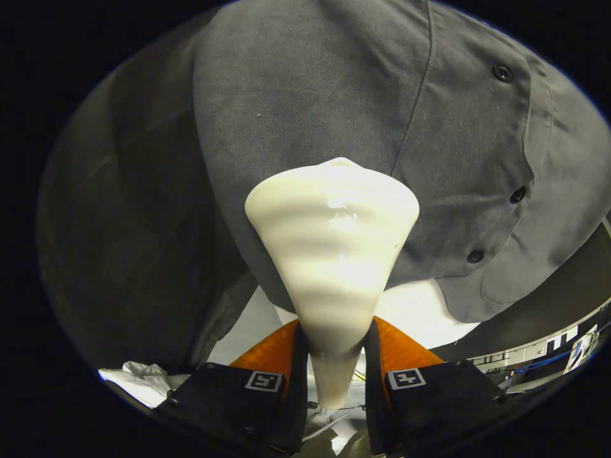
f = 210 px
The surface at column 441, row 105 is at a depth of 0.090 metres.
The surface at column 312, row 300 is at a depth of 0.116 metres.
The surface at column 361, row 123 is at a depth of 0.111 metres.
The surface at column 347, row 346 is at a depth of 0.106 metres.
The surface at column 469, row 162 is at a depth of 0.107 metres.
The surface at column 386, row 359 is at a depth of 0.077 metres.
